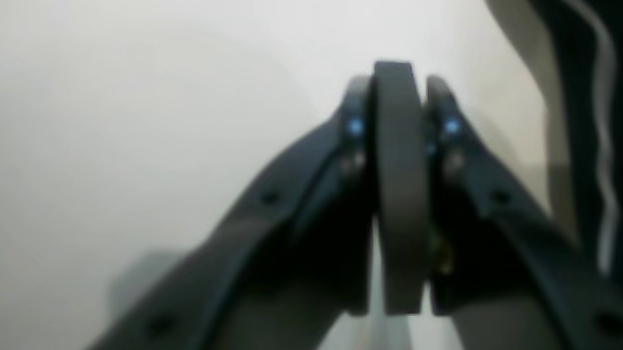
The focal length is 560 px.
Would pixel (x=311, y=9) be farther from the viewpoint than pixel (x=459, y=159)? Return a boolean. true
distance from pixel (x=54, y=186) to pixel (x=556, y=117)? approx. 11.9 cm
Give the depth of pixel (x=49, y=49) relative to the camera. approx. 13.3 cm
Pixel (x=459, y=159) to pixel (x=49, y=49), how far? approx. 9.6 cm
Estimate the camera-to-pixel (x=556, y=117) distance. approx. 13.0 cm
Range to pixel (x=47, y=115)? approx. 13.6 cm
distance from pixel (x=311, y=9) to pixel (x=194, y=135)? approx. 4.0 cm
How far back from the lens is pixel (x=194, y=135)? approx. 13.5 cm
